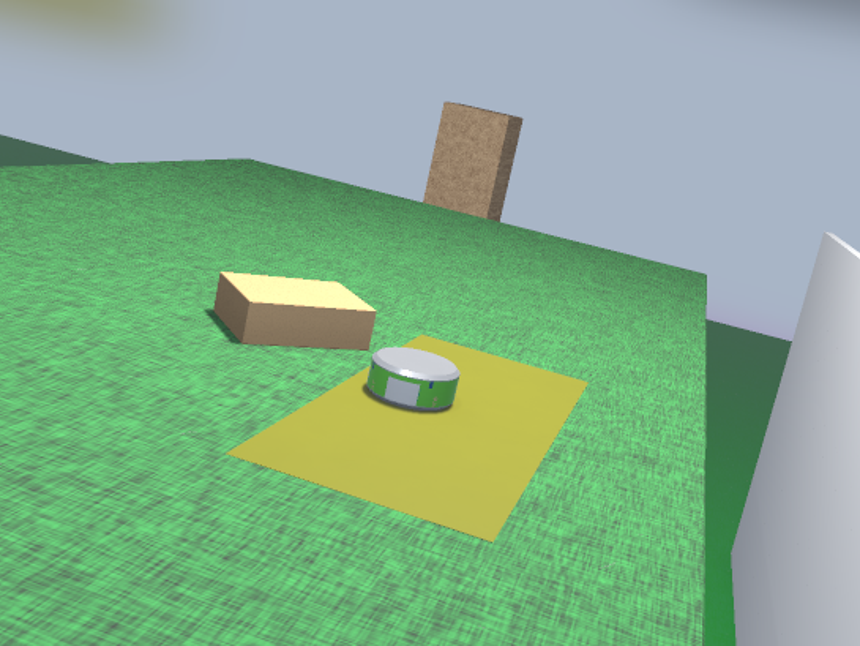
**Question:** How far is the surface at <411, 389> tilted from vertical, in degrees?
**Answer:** 0 degrees.

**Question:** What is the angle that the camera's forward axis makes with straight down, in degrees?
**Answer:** 76 degrees.

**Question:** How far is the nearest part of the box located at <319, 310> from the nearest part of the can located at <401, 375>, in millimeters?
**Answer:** 86 millimeters.

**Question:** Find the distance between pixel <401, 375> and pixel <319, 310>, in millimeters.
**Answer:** 160 millimeters.

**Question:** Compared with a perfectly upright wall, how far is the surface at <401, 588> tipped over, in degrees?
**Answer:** 90 degrees.

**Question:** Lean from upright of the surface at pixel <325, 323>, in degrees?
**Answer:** 0 degrees.

